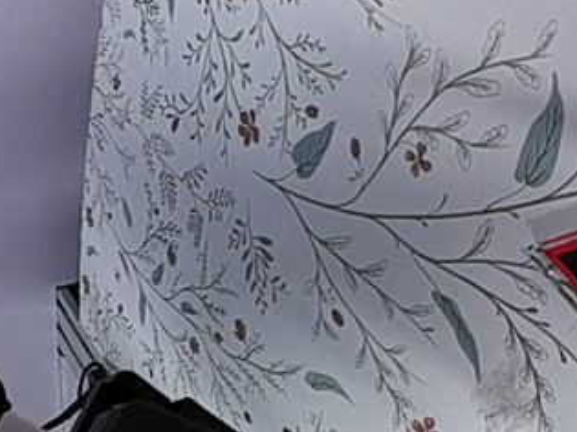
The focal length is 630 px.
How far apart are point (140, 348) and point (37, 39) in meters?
0.28

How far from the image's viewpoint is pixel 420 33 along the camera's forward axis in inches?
8.32

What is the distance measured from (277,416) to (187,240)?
0.380 ft

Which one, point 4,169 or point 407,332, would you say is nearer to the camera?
point 407,332

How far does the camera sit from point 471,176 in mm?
200

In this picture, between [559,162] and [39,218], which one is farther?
[39,218]

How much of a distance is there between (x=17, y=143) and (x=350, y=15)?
395 mm

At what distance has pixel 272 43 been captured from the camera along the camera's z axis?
282mm

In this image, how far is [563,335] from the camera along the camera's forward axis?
17.5 cm

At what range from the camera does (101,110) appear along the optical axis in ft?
1.53

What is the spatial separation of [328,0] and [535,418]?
180 mm

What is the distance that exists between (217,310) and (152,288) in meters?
0.09

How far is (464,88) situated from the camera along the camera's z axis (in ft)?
0.65

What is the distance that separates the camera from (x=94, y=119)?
481 millimetres

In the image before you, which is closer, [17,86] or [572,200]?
[572,200]

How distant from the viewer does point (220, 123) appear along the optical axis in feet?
1.06

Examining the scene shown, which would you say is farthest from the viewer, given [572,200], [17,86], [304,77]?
[17,86]

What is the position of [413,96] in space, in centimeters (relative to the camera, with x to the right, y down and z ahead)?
(4.4, -4.3, 21.7)

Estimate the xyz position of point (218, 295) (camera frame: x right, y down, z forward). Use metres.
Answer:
(-0.038, 0.043, 0.337)

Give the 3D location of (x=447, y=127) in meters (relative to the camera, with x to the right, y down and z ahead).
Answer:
(0.054, -0.030, 0.206)

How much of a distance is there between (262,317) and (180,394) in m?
0.12

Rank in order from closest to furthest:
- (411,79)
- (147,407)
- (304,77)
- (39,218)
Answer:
(147,407), (411,79), (304,77), (39,218)

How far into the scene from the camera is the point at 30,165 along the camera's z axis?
21.39 inches
